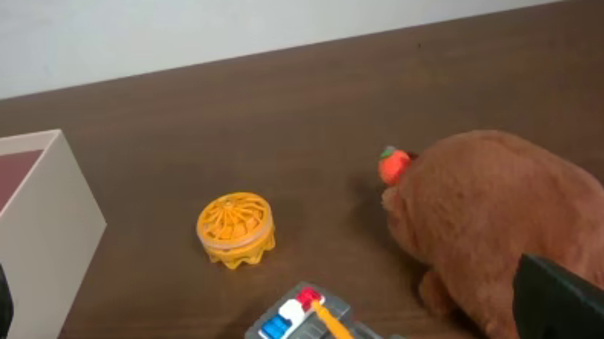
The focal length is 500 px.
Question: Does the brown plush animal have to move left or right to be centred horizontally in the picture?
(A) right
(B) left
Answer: (B)

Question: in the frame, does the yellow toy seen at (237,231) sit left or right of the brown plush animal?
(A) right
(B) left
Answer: (B)

